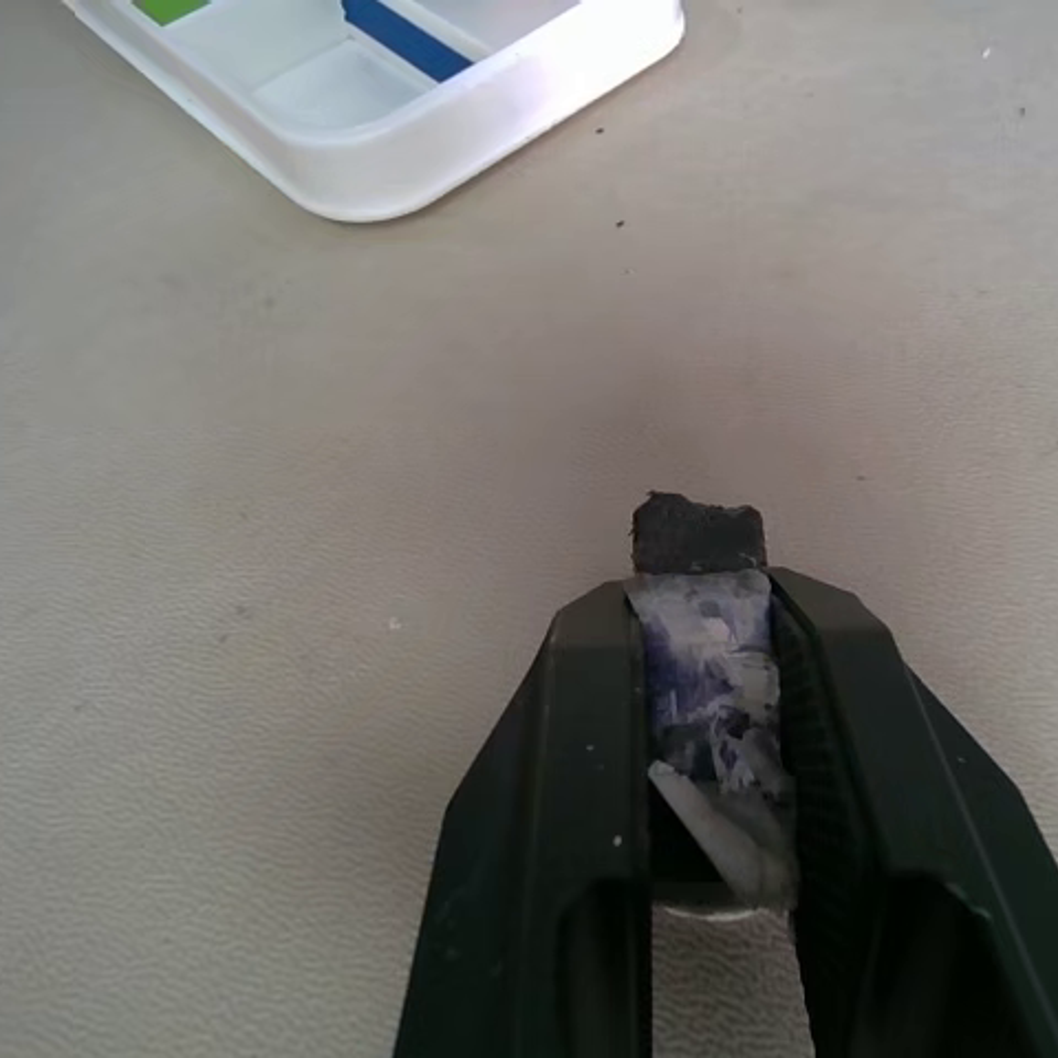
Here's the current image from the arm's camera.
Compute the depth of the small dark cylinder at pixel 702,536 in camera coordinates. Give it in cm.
9.4
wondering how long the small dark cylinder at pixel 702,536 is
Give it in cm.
1.4
